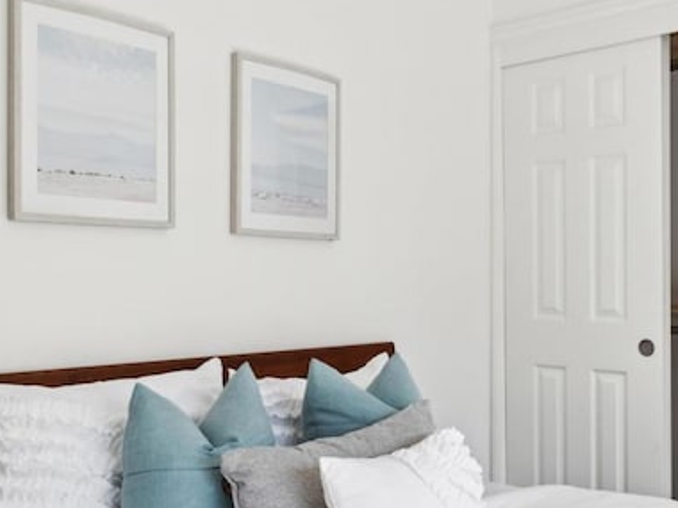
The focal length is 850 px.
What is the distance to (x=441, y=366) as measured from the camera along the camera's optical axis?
3.33 metres

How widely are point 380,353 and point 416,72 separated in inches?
43.3

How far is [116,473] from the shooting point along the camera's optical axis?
1934 millimetres

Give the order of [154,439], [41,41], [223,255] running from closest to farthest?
[154,439], [41,41], [223,255]

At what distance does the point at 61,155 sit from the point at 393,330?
1.38 meters

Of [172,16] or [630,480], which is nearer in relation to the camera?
[172,16]

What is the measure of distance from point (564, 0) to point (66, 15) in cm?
198

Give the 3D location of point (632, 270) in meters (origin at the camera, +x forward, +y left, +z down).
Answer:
(3.16, -1.12, 0.06)

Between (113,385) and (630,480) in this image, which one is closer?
(113,385)

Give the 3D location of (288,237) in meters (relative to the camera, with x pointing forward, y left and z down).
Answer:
(2.75, 0.16, -0.05)

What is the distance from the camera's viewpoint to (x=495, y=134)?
3.57 metres

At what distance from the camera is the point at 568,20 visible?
333 cm

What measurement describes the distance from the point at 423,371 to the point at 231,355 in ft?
3.19

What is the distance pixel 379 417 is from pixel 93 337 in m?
0.77

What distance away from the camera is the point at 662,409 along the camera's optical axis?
10.1 ft

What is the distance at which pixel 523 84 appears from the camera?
3495mm

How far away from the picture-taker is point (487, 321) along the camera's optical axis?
3.55 metres

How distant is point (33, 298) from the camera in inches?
84.7

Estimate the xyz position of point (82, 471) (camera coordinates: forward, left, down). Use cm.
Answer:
(190, 56, 48)

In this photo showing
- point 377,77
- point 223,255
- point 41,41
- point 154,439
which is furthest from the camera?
point 377,77

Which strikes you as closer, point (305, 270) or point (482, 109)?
point (305, 270)

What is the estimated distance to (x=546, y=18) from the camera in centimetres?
340

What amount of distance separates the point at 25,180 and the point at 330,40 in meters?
1.21
